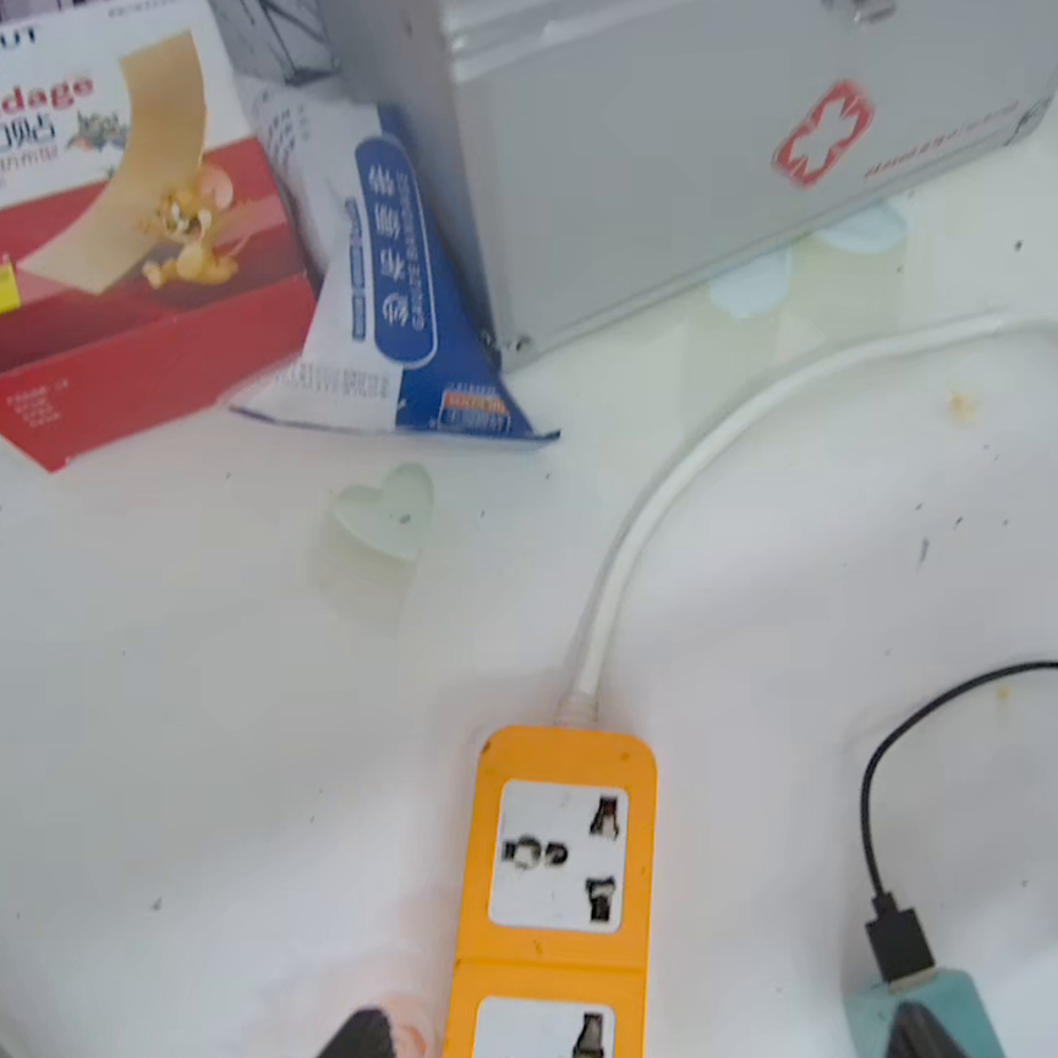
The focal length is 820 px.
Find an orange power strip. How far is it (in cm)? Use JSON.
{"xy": [544, 1031], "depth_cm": 20.3}
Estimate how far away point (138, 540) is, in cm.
26.9
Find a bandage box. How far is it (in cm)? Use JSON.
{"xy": [121, 292], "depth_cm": 24.7}
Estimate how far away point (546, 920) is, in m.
0.211
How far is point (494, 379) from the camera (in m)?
0.274
